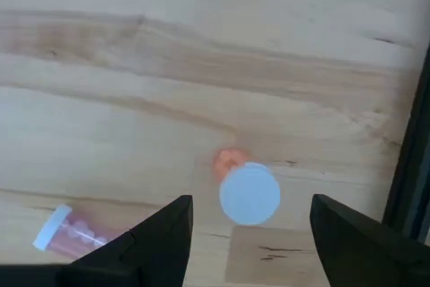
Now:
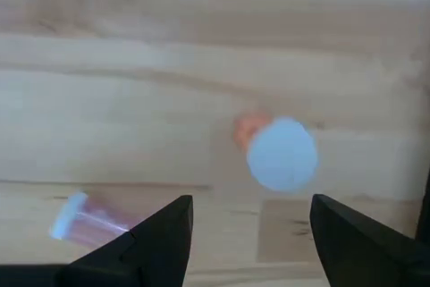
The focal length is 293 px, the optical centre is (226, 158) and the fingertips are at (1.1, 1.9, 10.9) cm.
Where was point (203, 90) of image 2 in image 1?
[188, 123]
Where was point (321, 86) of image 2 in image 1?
[294, 129]
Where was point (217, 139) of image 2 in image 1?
[196, 167]
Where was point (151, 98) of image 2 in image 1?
[140, 126]
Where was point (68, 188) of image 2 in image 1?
[53, 200]
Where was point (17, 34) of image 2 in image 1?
[24, 57]
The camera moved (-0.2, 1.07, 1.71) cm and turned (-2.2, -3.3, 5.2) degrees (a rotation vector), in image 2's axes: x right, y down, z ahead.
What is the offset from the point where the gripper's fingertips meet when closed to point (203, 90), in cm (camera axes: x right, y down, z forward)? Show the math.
Same point in image 1: (188, 123)
Lens distortion: small
Corrected for the turn = (188, 123) rotated by (2.2, 3.3, -5.2) degrees = (201, 115)
Parallax in y = 115 - 90 = 25 px
Pixels from centre = 115 - 158 = -43 px
Depth = (focal length * move down - pixels from centre * move ahead) / parallax = (293 * 1.07 - (-43) * 1.71) / 25 = (313.51 - (-73.53)) / 25 = 387.04 / 25 = 15.5 cm
Right of the camera = (x - centre x) * depth / focal length = (203 - 226) * 15.5 / 293 = -1.2 cm
Down from the camera = (y - centre y) * depth / focal length = (90 - 158) * 15.5 / 293 = -3.6 cm
From the fingertips = (right, down, depth) - fingertips = (-1.2, -3.6, 15.5) - (1.1, 1.9, 10.9) = (-2.3, -5.5, 4.6) cm
Would the fingertips close on that exact spot? no
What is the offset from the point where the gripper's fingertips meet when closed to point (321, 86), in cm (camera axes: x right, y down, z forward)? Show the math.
Same point in image 1: (294, 129)
Lens distortion: small
Corrected for the turn = (294, 129) rotated by (2.2, 3.3, -5.2) degrees = (309, 110)
Parallax in y = 110 - 86 = 24 px
Pixels from centre = 110 - 158 = -48 px
Depth = (focal length * move down - pixels from centre * move ahead) / parallax = (293 * 1.07 - (-48) * 1.71) / 24 = (313.51 - (-82.08)) / 24 = 395.59 / 24 = 16.5 cm
Right of the camera = (x - centre x) * depth / focal length = (321 - 226) * 16.5 / 293 = 5.3 cm
Down from the camera = (y - centre y) * depth / focal length = (86 - 158) * 16.5 / 293 = -4.1 cm
From the fingertips = (right, down, depth) - fingertips = (5.3, -4.1, 16.5) - (1.1, 1.9, 10.9) = (4.2, -6.0, 5.6) cm
Would the fingertips close on that exact spot? no
